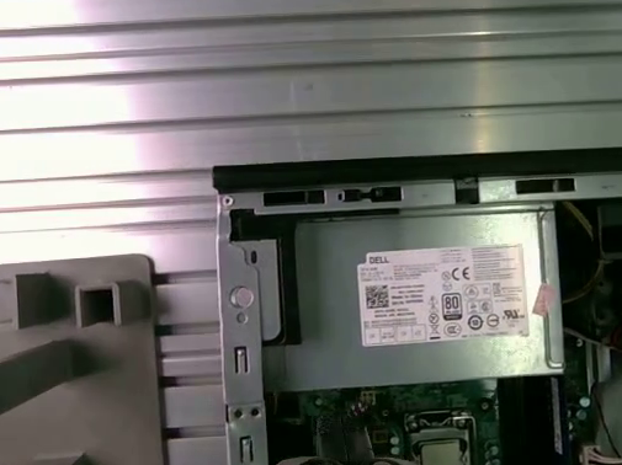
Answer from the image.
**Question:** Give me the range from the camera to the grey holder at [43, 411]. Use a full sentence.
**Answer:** The grey holder at [43, 411] sits 36.1cm from the camera.

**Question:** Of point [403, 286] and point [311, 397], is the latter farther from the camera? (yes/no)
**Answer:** yes

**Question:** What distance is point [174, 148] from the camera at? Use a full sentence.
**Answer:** The distance from the camera to point [174, 148] is 38.1cm.

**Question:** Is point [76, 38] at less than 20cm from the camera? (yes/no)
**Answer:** no

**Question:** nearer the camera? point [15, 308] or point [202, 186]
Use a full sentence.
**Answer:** Looking at point [15, 308] and point [202, 186], the camera sits closer to point [15, 308].

